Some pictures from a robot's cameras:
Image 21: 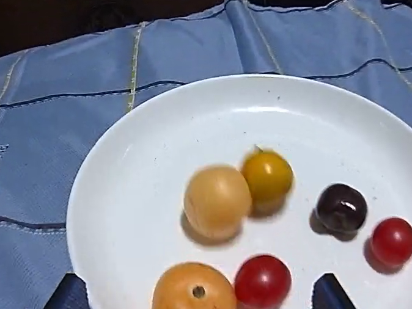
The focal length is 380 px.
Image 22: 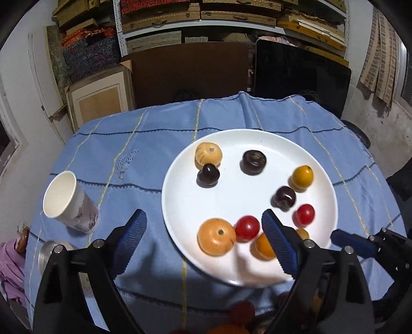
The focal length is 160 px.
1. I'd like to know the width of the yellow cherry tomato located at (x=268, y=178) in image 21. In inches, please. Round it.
1
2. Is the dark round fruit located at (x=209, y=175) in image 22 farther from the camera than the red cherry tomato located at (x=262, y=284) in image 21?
yes
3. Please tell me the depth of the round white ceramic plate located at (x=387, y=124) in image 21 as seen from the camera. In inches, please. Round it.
11
